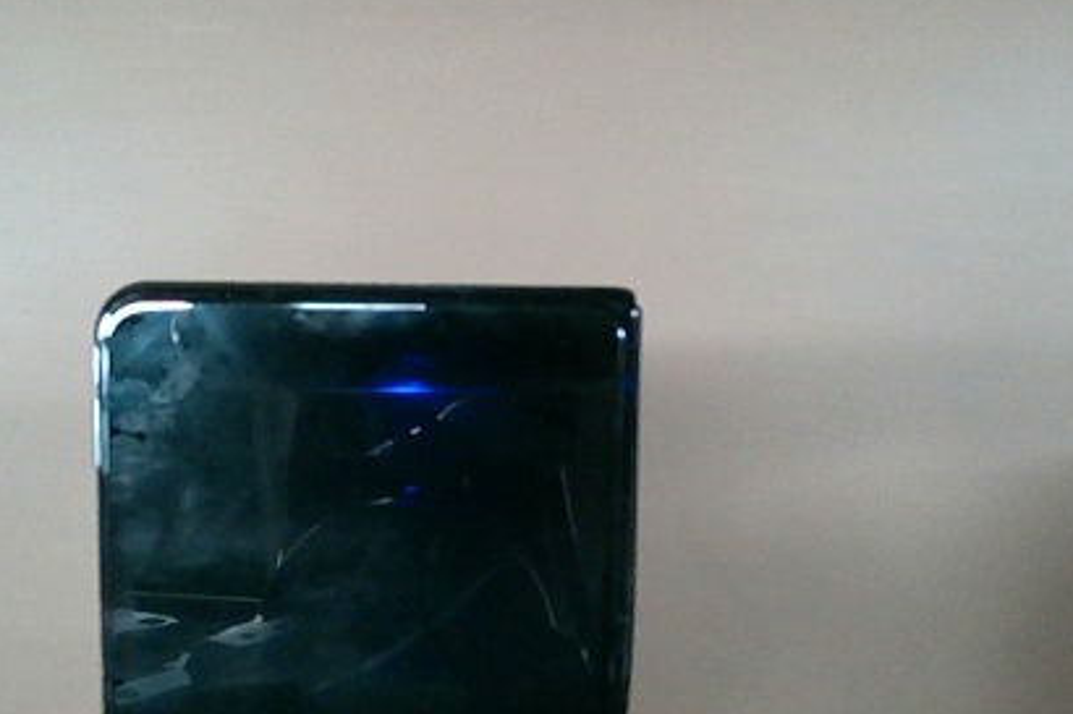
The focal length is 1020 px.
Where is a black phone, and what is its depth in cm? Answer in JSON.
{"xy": [367, 487], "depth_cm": 14.3}
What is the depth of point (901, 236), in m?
0.316
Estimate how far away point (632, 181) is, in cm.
30.8
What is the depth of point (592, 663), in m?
0.144
